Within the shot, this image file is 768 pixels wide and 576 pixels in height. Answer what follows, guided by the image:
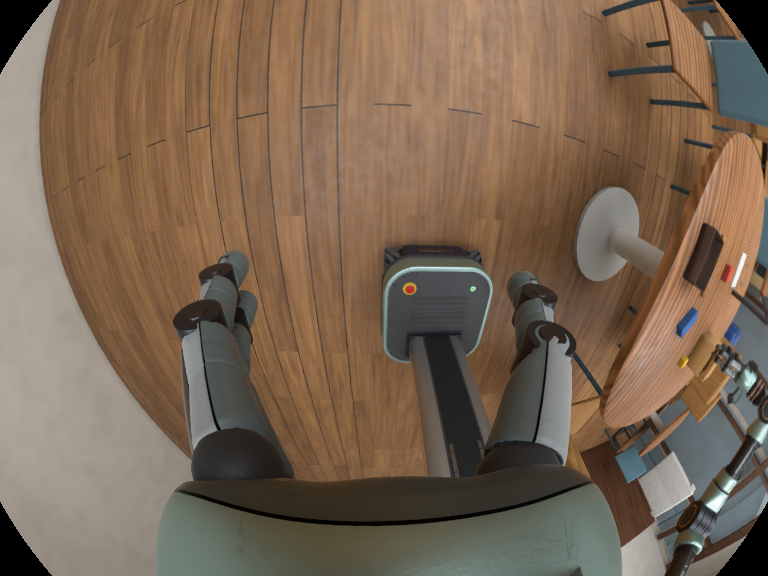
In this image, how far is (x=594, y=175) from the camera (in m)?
0.93

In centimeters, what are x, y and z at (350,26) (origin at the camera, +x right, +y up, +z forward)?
(-12.7, 99.0, 64.8)

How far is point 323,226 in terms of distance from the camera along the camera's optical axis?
1062 millimetres

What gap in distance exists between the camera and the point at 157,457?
1911mm

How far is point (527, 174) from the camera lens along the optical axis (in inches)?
37.62

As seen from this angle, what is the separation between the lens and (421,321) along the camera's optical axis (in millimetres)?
1004

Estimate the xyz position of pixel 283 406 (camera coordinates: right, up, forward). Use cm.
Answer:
(-72.0, -84.9, 167.5)

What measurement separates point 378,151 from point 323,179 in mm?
241

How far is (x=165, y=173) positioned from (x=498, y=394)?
2.41 m

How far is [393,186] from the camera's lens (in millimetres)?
989

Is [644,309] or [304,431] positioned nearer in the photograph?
[644,309]

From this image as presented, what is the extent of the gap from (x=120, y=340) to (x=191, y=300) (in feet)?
3.89

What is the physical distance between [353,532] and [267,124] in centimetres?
114.9

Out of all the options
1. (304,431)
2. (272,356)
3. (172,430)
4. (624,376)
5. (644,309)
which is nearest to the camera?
(644,309)

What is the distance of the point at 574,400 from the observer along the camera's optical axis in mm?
1866

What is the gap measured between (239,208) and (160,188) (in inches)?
19.47

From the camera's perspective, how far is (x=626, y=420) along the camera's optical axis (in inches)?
26.84

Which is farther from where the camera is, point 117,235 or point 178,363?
point 178,363

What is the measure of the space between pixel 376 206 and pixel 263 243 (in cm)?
52.6

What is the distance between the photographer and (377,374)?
4.931 ft

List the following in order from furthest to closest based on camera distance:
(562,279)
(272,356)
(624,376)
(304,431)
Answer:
(304,431), (272,356), (562,279), (624,376)

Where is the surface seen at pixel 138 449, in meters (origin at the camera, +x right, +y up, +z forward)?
(-2.772, -1.823, 1.651)

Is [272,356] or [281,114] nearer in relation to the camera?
[281,114]
